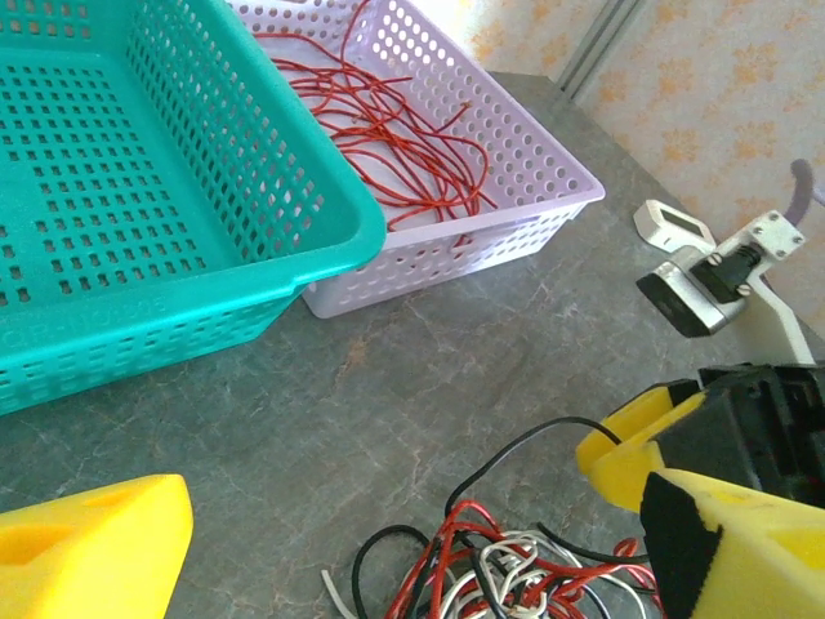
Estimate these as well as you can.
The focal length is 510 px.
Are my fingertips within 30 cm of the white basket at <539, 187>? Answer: no
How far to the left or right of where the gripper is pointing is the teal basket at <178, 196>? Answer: left 155 mm
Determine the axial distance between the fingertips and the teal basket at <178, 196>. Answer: roughly 260 mm
